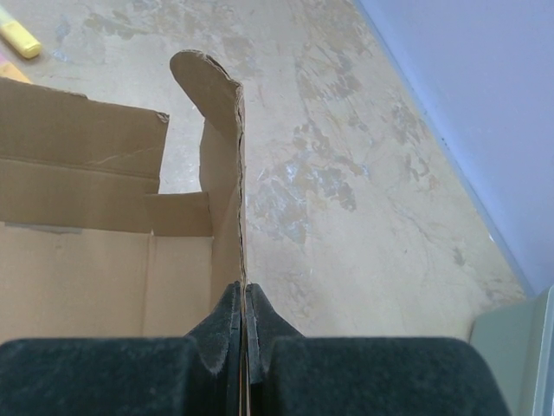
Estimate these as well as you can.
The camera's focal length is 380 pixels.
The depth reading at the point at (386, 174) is 50.1 centimeters.
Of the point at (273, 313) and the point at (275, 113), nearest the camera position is the point at (273, 313).
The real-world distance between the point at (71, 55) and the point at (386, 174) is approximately 41.0 centimeters.
